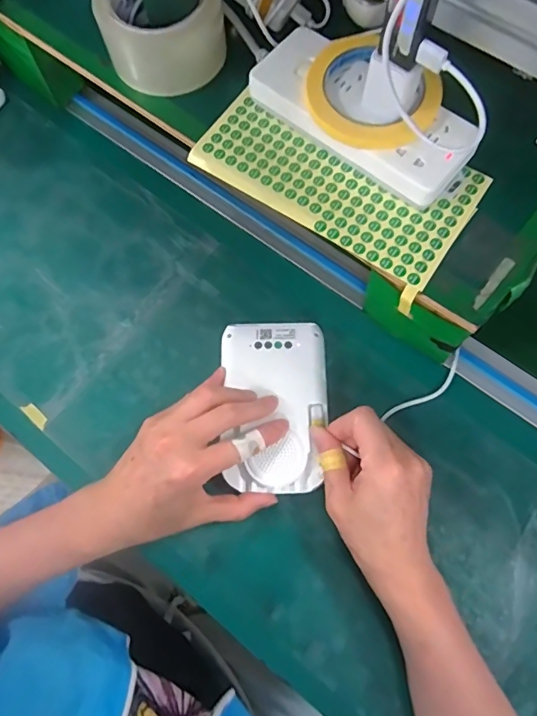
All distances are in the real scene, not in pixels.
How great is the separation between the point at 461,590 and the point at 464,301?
0.790ft

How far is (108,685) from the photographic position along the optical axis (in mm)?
315

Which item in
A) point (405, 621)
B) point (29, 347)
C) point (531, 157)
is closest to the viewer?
point (405, 621)

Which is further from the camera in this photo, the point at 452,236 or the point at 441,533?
the point at 441,533

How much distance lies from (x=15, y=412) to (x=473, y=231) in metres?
0.428

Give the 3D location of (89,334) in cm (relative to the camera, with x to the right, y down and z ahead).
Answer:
(-17.7, -2.3, 47.3)

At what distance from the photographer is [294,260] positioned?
500mm

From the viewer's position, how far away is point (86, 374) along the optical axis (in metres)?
0.460

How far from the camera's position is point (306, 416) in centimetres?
41.7

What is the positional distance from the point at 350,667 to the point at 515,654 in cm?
13.1

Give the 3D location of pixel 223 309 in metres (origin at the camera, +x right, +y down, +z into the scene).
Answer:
(-0.045, -0.048, 0.471)

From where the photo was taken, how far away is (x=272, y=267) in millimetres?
491

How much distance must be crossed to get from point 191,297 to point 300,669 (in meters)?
0.341

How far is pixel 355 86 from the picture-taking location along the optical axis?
1.259 feet

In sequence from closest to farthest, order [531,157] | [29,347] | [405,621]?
[405,621], [531,157], [29,347]

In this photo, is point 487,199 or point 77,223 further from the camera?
point 77,223

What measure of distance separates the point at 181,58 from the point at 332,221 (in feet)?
0.630

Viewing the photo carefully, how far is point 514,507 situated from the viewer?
16.41 inches

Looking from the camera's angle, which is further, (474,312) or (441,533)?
(441,533)

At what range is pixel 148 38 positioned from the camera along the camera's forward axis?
0.387 m

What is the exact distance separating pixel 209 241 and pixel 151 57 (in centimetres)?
17.0

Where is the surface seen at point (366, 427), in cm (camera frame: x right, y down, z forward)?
(7.6, 5.4, 37.3)

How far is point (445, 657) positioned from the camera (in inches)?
13.26
